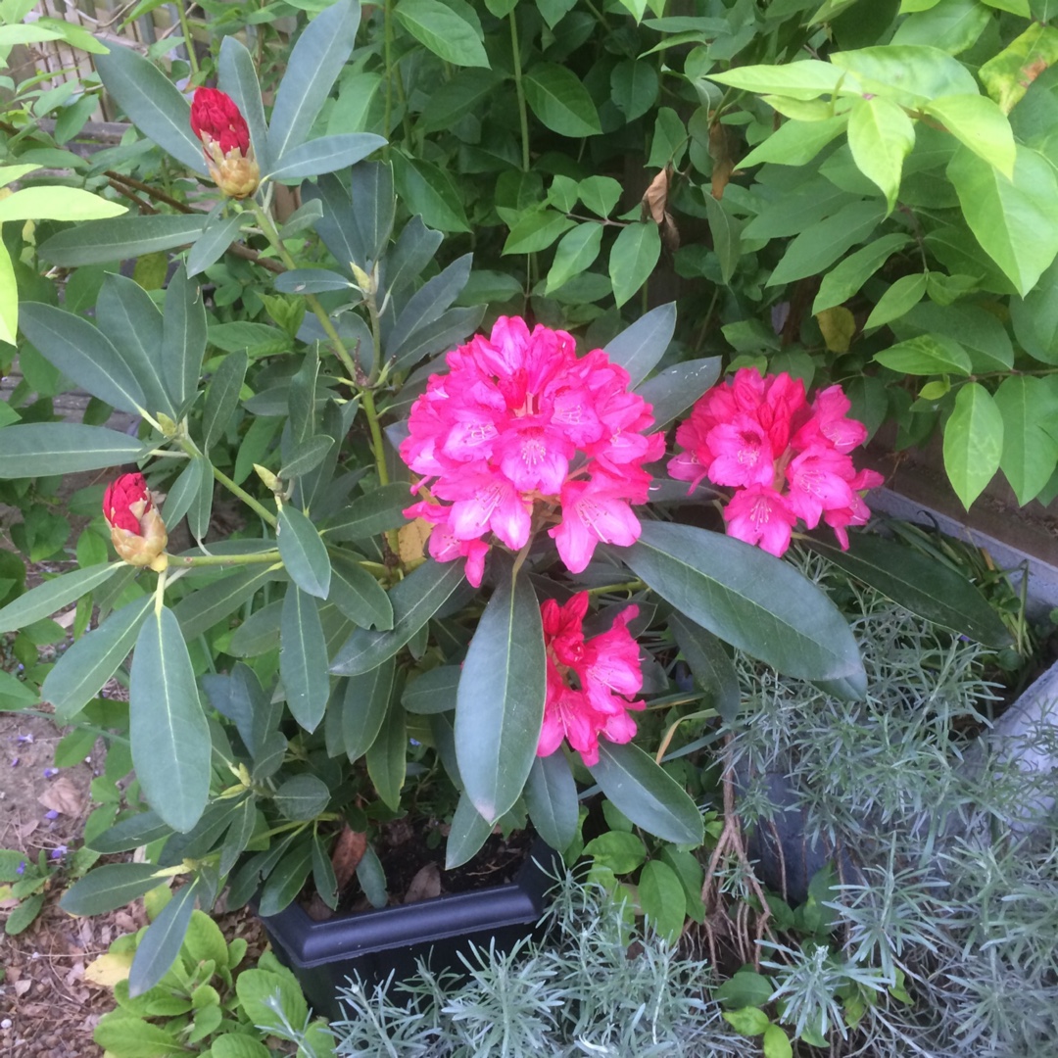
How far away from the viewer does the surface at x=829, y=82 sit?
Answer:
17.9 inches
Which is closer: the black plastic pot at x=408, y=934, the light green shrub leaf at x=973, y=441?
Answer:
the light green shrub leaf
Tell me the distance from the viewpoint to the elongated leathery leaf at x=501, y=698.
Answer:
23.8 inches
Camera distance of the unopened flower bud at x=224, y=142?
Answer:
23.9 inches
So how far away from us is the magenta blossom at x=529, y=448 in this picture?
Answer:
22.3 inches
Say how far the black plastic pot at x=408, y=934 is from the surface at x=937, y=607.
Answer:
17.7 inches
